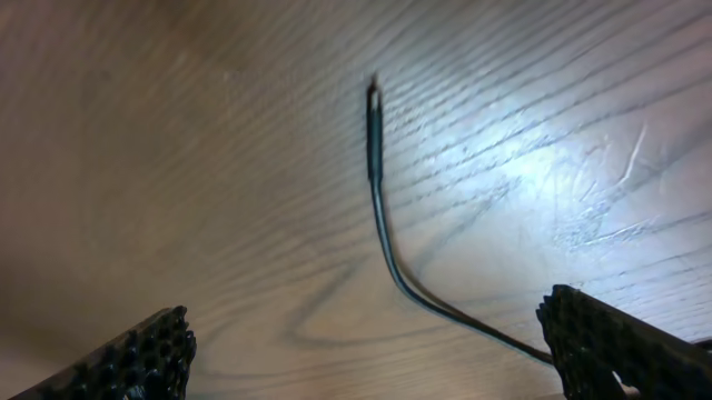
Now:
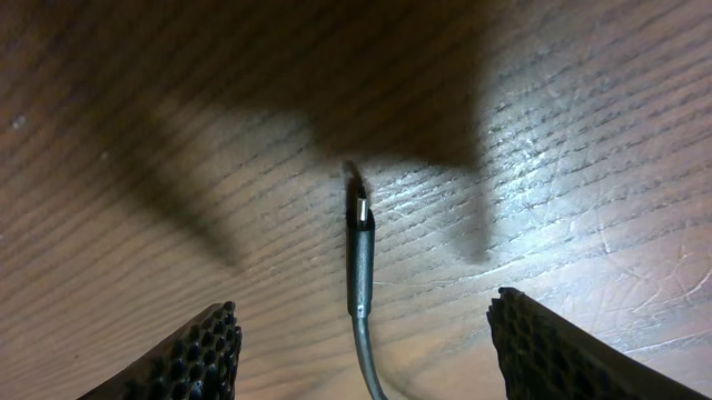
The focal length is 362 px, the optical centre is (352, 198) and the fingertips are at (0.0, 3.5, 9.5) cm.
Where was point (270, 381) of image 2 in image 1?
[314, 269]
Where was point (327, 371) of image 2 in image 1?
[357, 258]
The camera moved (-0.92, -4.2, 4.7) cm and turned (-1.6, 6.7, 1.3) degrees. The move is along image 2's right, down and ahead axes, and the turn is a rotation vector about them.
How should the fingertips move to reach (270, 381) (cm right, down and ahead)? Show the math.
Same point in image 1: (314, 269)
Lens distortion: small
With the camera's turn undone = (314, 269) rotated by (1.6, -6.7, -1.3) degrees = (272, 261)
Shift in y = 261 - 381 = -120 px
Pixels from centre = 261 - 198 = 63 px
Depth = (focal length * move down - pixels from centre * move ahead) / shift = (362 * (-4.2) - 63 * 4.7) / (-120) = (-1520.4 - 296.1) / (-120) = -1816.5 / (-120) = 15.1 cm
Right of the camera = (x - centre x) * depth / focal length = (270 - 352) * 15.1 / 362 = -3.4 cm
Down from the camera = (y - centre y) * depth / focal length = (381 - 198) * 15.1 / 362 = 7.6 cm
From the fingertips = (right, down, depth) - fingertips = (-3.4, 7.6, 15.1) - (0.0, 3.5, 9.5) = (-3.4, 4.1, 5.6) cm
Between the fingers? no
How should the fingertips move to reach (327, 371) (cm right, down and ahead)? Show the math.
Same point in image 1: (357, 258)
Lens distortion: small
With the camera's turn undone = (357, 258) rotated by (1.6, -6.7, -1.3) degrees = (316, 248)
Shift in y = 248 - 371 = -123 px
Pixels from centre = 248 - 198 = 50 px
Depth = (focal length * move down - pixels from centre * move ahead) / shift = (362 * (-4.2) - 50 * 4.7) / (-123) = (-1520.4 - 235) / (-123) = -1755.4 / (-123) = 14.3 cm
Right of the camera = (x - centre x) * depth / focal length = (327 - 352) * 14.3 / 362 = -1.0 cm
Down from the camera = (y - centre y) * depth / focal length = (371 - 198) * 14.3 / 362 = 6.8 cm
From the fingertips = (right, down, depth) - fingertips = (-1.0, 6.8, 14.3) - (0.0, 3.5, 9.5) = (-1.0, 3.3, 4.8) cm
Between the fingers? no
